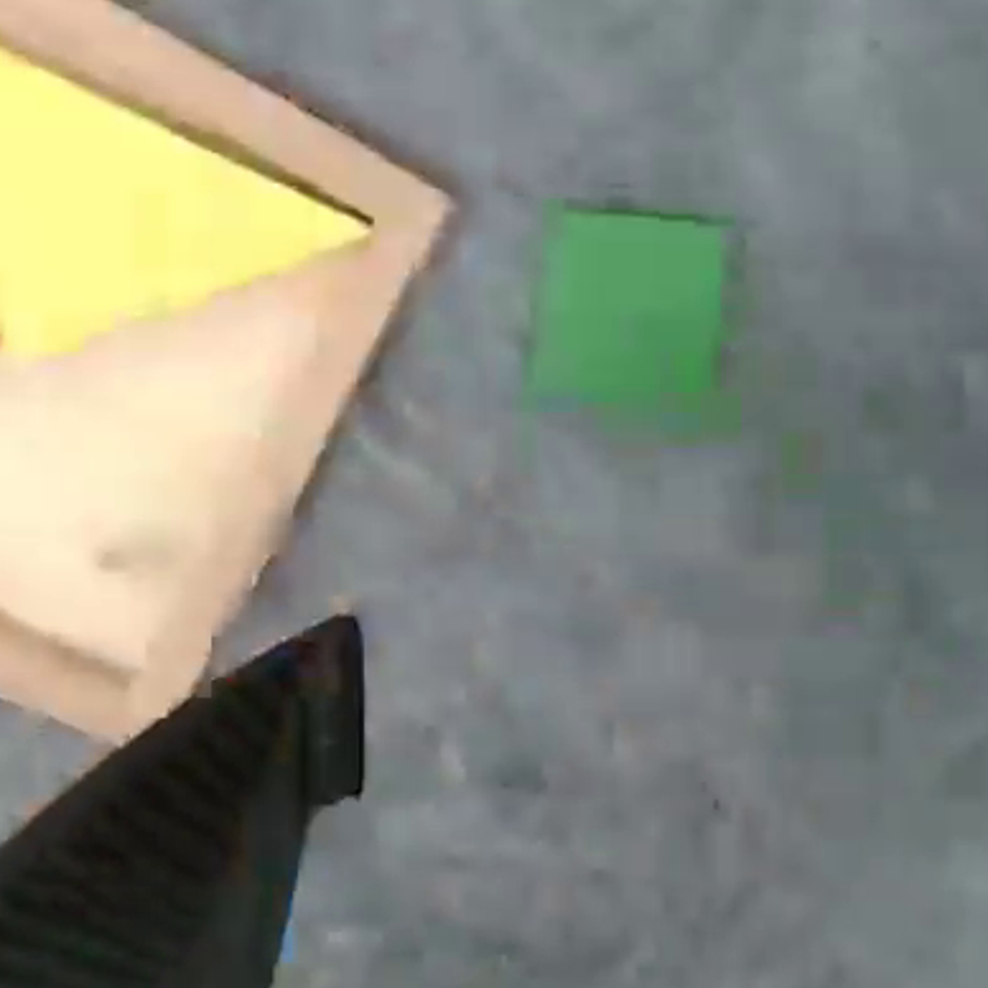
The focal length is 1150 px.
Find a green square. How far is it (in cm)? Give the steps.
Position in the image: (625, 309)
Edges: (628, 429), (648, 211)
Apparent span = √((648 − 628)² + (429 − 211)²) = 219 px
True span ≈ 4.6 cm
Depth = focal length × true span / apparent span = 1150 × 4.6 / 219 = 24.2 cm
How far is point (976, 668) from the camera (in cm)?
26.4
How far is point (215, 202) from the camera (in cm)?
20.9
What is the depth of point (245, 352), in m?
0.223
